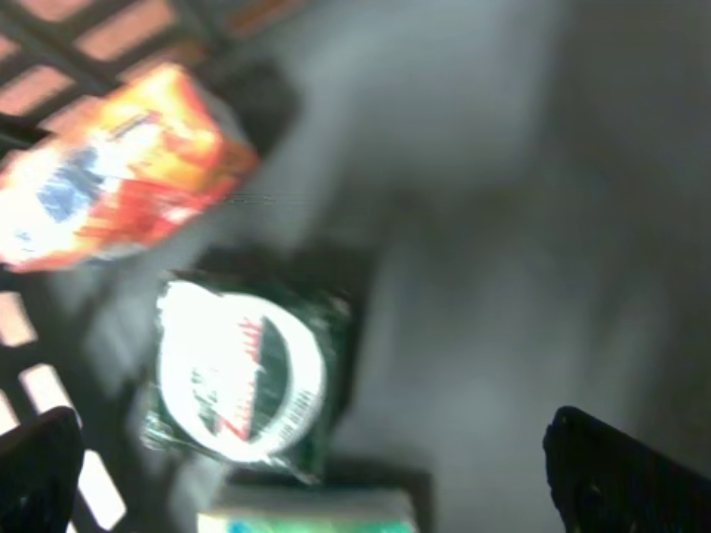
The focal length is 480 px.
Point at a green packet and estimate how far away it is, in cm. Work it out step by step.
Location: (251, 333)
Endpoints: (230, 461), (259, 281)
Span in the image = √((259 - 230)² + (461 - 281)²) = 182 px
Real span ≈ 6.2 cm
Depth = focal length × real span / span in the image = 480 × 6.2 / 182 = 16.4 cm
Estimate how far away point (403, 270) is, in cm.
17.8
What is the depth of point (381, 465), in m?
0.182
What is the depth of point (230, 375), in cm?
16.3
